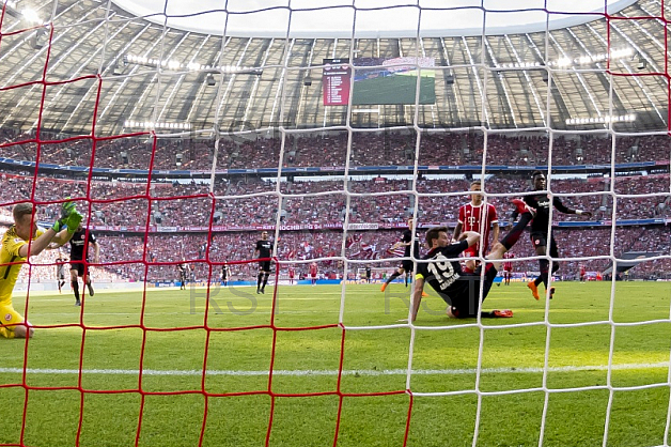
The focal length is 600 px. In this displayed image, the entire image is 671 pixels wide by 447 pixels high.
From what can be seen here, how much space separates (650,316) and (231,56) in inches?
870

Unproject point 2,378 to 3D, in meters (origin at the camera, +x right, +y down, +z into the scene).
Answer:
(-2.09, 0.97, 3.78)

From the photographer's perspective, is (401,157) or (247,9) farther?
(401,157)

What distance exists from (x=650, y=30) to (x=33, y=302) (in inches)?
865

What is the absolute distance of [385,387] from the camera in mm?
3371

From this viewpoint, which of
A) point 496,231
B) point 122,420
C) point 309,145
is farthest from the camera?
point 309,145

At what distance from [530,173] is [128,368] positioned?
1194 inches

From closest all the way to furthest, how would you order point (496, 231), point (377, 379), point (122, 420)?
point (122, 420) → point (377, 379) → point (496, 231)

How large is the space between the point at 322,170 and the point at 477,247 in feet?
78.7

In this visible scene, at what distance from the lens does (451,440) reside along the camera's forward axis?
97.9 inches

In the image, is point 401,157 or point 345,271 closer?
point 345,271

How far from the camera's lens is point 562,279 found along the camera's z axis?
27.3 m

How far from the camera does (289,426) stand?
269 centimetres

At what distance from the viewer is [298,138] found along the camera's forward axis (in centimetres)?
3200

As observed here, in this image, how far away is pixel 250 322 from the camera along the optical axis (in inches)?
280

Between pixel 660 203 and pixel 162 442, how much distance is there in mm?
32782

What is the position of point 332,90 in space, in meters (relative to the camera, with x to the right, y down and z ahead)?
(-0.11, -5.34, 24.00)

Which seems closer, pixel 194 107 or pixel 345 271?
pixel 345 271

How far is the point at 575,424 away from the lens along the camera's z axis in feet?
8.69

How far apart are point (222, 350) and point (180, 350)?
36 centimetres

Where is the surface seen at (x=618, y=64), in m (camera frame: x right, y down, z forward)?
(12.23, -6.87, 25.83)

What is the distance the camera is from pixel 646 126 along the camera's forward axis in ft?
95.1

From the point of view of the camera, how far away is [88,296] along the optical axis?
13809mm
